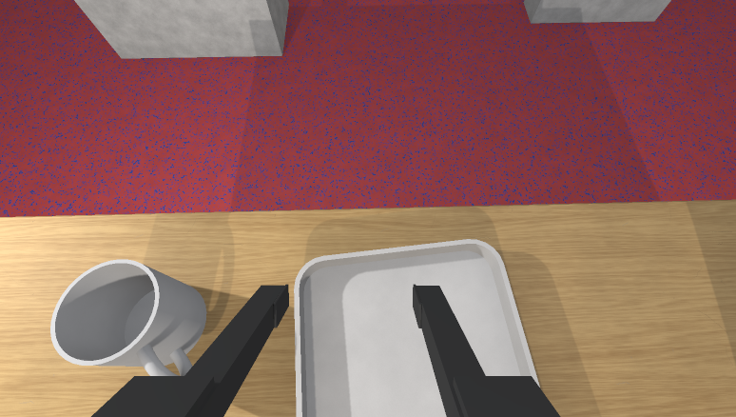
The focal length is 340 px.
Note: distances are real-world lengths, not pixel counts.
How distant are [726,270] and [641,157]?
1.206 metres

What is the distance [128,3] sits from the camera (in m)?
1.320

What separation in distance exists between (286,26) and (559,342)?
5.731ft

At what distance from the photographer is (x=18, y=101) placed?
1458 millimetres

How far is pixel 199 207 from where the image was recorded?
1.234 metres

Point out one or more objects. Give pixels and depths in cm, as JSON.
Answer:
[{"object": "tray", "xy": [381, 339], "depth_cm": 31.4}, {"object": "mug", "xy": [123, 313], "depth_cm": 31.9}]

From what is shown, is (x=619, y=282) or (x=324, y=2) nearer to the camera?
(x=619, y=282)

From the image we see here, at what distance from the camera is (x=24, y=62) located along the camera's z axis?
5.103 feet

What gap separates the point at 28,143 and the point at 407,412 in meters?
1.782

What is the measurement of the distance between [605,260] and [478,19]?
1.644 metres

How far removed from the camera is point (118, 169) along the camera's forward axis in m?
1.306

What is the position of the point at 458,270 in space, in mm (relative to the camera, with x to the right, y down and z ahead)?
(91, 61, 339)

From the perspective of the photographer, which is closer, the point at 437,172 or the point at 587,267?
the point at 587,267

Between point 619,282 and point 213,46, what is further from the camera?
point 213,46

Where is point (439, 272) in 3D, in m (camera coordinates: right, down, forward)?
(0.072, 0.063, 0.338)

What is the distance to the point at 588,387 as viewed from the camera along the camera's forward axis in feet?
0.972

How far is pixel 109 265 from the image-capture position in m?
0.270

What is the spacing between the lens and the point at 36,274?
1.145 ft
